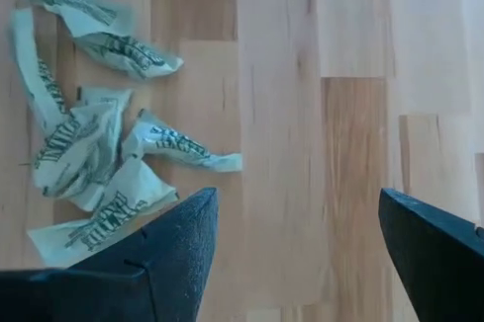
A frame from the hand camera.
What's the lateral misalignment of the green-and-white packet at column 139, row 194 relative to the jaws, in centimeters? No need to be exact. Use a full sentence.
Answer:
Measured sideways from the fingers, the position of the green-and-white packet at column 139, row 194 is 7 cm to the left.
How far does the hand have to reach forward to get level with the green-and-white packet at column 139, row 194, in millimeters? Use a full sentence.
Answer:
The forward offset of the green-and-white packet at column 139, row 194 from the gripper's fingertips along the gripper's pointing direction is 32 mm.
